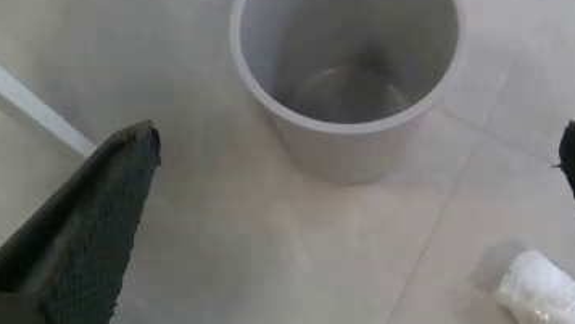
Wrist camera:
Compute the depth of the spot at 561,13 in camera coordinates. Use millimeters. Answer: 863
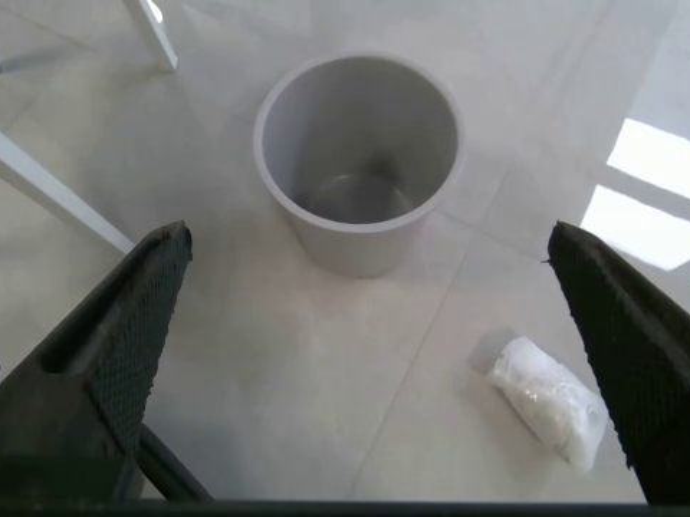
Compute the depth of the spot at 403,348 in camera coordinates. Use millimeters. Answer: 771
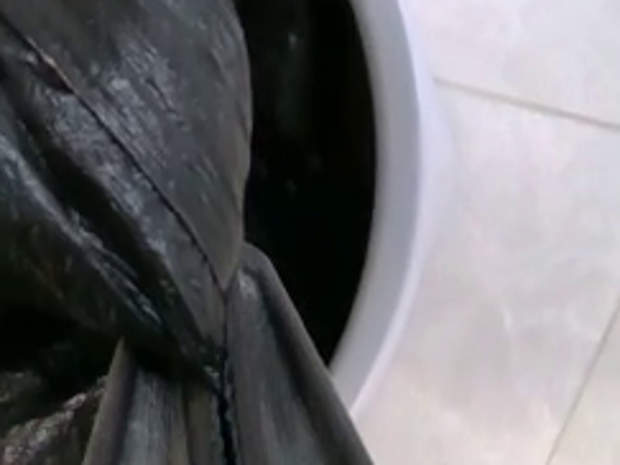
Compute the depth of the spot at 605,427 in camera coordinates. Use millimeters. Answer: 500
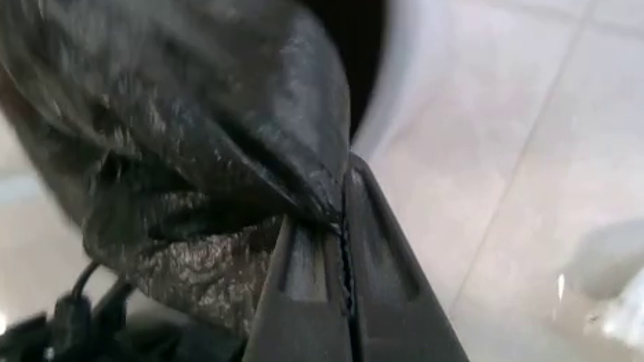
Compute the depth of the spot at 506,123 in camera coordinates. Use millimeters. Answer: 461
